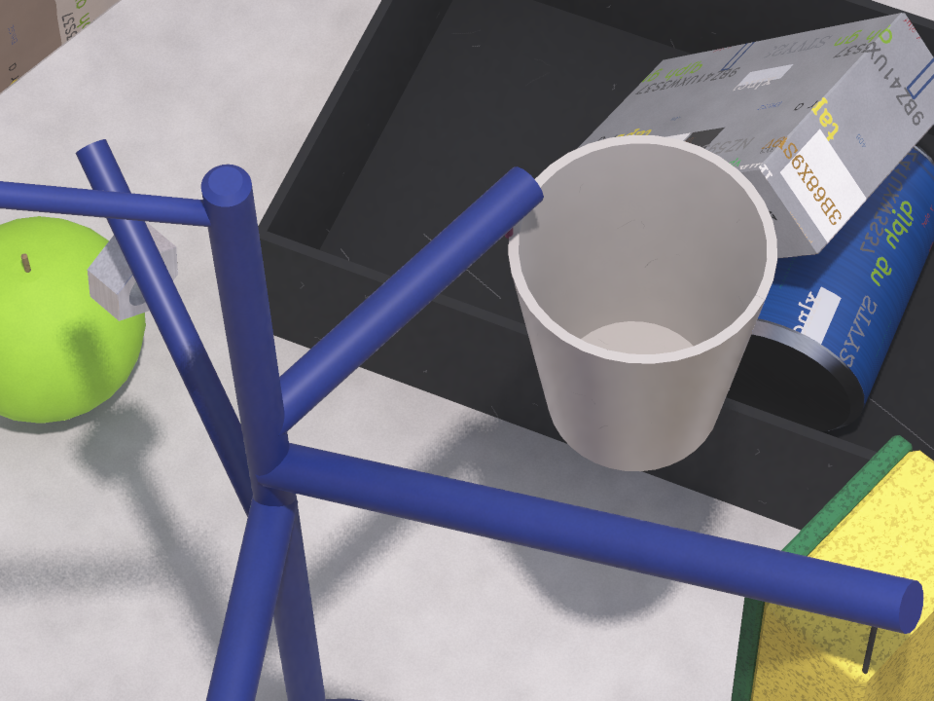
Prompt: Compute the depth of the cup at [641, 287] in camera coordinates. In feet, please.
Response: The camera sees the cup at [641, 287] at a depth of 3.2 ft.

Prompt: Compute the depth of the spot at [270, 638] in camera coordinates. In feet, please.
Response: The camera sees the spot at [270, 638] at a depth of 4.0 ft.

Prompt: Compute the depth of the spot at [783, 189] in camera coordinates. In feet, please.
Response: The camera sees the spot at [783, 189] at a depth of 3.7 ft.

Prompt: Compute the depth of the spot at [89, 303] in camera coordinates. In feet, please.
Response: The camera sees the spot at [89, 303] at a depth of 4.0 ft.

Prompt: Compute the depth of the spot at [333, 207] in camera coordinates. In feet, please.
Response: The camera sees the spot at [333, 207] at a depth of 4.3 ft.

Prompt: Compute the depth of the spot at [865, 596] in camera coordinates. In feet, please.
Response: The camera sees the spot at [865, 596] at a depth of 2.6 ft.

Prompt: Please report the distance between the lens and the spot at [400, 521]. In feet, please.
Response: In camera coordinates, the spot at [400, 521] has a depth of 4.1 ft.

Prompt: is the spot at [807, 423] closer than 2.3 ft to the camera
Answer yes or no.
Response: No.

